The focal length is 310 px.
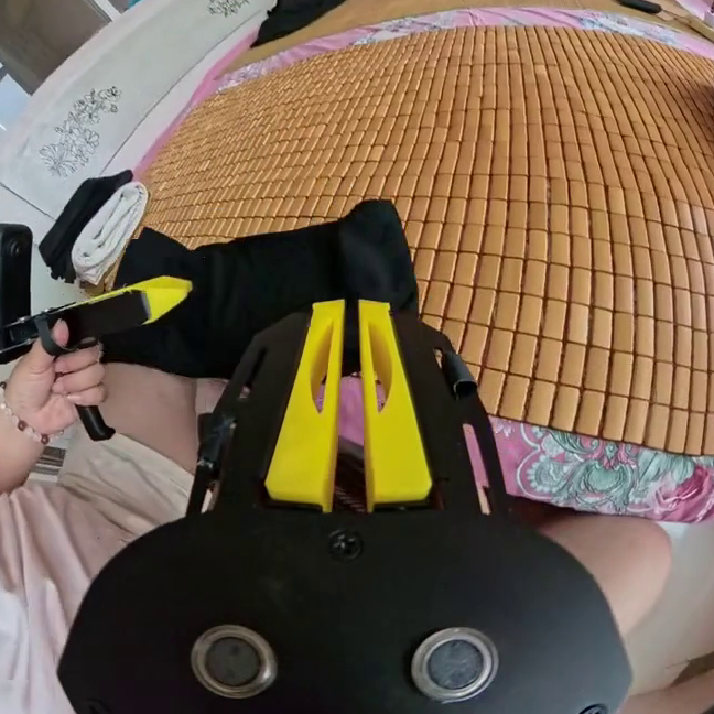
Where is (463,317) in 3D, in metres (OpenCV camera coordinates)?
(0.104, -0.036, 0.289)

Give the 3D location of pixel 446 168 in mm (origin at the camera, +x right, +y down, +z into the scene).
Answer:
(120, -240, 340)

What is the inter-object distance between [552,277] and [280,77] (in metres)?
0.889

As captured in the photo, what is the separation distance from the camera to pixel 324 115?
0.473 metres

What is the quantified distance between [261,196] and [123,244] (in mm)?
468

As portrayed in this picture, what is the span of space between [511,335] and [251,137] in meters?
0.664

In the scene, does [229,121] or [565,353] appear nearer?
[565,353]

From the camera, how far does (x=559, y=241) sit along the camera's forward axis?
0.868 feet

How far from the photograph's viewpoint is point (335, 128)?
1.481ft

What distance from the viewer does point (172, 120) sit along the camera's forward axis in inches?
34.03

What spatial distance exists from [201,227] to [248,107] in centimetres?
43.3

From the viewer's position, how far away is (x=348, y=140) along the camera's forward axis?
426mm

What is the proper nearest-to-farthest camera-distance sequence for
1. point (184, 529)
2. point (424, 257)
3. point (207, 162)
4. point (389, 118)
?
point (184, 529)
point (424, 257)
point (389, 118)
point (207, 162)

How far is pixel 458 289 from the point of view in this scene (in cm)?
29.8

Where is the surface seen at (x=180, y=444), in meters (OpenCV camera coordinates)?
(-0.230, 0.123, 0.365)

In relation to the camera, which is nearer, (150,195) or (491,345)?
(491,345)

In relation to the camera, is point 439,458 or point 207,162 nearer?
point 439,458

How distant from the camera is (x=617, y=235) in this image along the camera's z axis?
0.240 metres

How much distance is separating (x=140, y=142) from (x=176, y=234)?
0.768m

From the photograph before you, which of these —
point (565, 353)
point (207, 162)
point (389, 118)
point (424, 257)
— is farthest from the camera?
point (207, 162)

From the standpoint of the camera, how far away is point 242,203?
47.5cm

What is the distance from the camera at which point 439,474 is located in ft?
0.217

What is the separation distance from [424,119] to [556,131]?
0.205 meters
